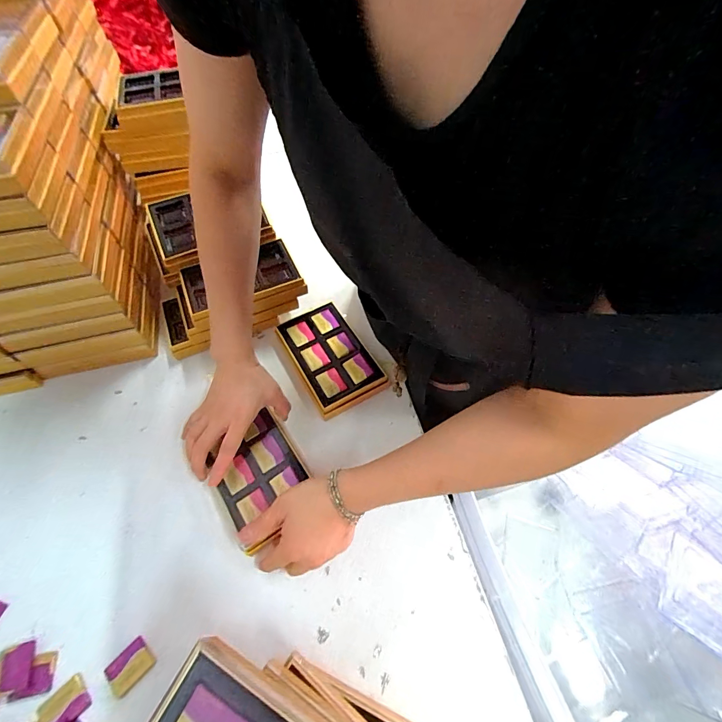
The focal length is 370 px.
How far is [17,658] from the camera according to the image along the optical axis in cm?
37.3

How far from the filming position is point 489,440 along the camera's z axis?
12.42 inches

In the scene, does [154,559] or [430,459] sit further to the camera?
[154,559]

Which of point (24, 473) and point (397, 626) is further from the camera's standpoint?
point (24, 473)

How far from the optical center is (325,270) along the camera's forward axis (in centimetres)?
62.2

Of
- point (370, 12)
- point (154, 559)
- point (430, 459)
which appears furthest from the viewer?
point (154, 559)

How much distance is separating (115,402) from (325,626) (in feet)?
1.370

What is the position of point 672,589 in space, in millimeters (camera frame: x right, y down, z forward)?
(605, 445, 752)

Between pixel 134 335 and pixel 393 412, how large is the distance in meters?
0.391

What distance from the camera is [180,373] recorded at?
56.6 centimetres

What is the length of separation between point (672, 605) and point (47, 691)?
99.1cm

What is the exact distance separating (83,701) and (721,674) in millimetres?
950

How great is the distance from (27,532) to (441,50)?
62.6 cm

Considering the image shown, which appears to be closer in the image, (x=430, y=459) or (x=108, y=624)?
(x=430, y=459)

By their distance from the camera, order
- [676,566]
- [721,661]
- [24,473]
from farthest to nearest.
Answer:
[676,566]
[721,661]
[24,473]

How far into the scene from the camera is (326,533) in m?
0.358

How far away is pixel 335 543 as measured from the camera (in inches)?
14.51

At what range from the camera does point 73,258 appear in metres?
0.413

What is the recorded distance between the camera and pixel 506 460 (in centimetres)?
30.2

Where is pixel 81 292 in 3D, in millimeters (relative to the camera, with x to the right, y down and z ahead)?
(-351, -85, 454)

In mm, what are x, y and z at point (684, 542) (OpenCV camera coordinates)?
(648, 367, 777)

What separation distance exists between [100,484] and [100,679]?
0.208 meters

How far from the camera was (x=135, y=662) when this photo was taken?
1.221 feet
